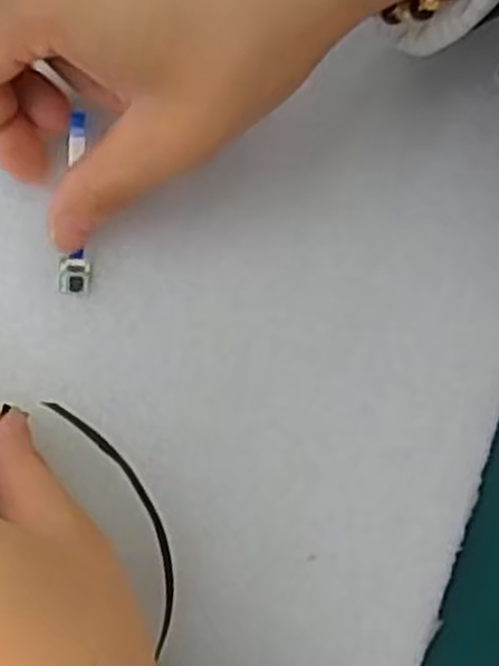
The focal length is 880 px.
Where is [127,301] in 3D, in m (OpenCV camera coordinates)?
(-0.041, -0.010, 0.293)

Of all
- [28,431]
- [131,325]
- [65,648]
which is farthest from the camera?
[131,325]

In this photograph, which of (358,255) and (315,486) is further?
(358,255)

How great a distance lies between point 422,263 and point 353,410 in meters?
0.059

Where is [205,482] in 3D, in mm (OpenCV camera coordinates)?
(-14, 48, 278)

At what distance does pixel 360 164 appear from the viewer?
0.321m

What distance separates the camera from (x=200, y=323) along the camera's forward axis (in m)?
0.294

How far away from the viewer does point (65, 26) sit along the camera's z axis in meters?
0.239

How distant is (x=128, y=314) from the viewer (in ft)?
0.958

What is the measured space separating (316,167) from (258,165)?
21 millimetres

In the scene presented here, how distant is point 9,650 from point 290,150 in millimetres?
199

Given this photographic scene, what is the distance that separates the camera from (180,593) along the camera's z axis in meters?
0.267

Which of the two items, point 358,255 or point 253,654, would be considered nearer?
point 253,654

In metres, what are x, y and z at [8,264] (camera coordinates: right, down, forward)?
(-0.081, -0.023, 0.290)

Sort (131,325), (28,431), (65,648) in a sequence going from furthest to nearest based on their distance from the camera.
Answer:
1. (131,325)
2. (28,431)
3. (65,648)

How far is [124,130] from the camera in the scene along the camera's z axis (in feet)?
0.856

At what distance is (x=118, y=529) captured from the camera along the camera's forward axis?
0.861 feet

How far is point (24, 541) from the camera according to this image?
0.677 ft

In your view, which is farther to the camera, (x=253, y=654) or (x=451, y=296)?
(x=451, y=296)

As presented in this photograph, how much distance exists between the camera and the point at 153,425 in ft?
0.921

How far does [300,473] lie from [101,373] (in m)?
0.072

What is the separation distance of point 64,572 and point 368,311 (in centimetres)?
14.5

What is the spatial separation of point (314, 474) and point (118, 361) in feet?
0.238
